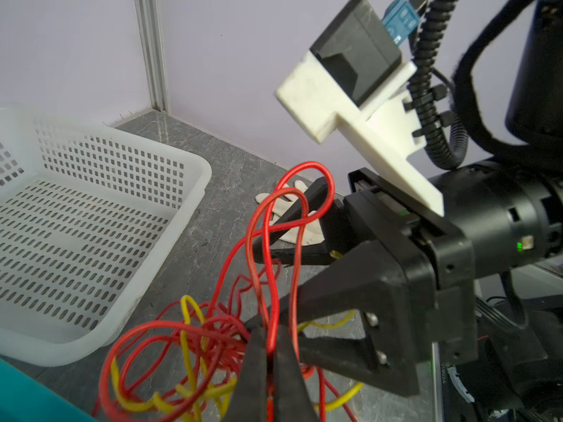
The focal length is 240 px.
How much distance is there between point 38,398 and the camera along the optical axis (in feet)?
0.456

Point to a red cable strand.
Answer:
(270, 292)

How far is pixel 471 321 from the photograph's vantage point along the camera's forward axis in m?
0.102

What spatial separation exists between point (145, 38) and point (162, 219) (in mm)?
451

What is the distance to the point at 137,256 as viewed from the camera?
1.058 ft

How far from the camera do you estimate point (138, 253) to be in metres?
0.326

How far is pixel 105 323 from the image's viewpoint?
177 mm

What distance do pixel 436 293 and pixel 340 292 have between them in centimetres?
3.6

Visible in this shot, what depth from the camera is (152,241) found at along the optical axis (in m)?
0.343

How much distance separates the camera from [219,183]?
1.543ft

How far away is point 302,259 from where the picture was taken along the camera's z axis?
192 millimetres

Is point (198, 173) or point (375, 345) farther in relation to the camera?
point (198, 173)

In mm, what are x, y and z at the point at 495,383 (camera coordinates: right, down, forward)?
(227, 173, 273)

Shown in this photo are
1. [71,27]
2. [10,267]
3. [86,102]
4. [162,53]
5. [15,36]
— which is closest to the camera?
[10,267]

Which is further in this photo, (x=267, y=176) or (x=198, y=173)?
(x=267, y=176)

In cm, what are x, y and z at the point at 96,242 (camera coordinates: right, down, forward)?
(-26.8, 4.3, 32.3)

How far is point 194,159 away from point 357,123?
0.285 m

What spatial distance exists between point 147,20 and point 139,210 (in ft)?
1.423
